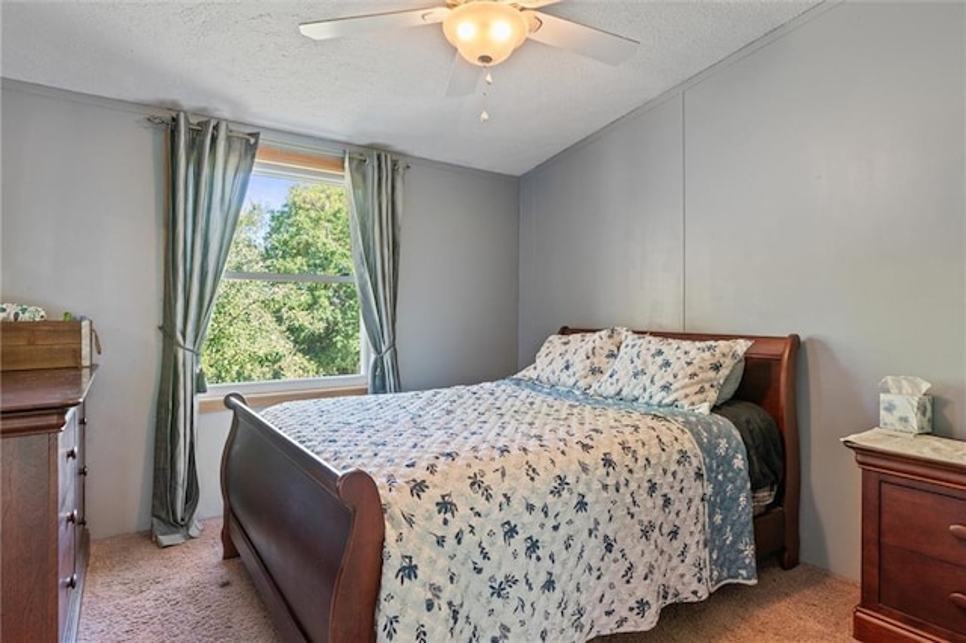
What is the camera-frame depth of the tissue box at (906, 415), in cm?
188.3
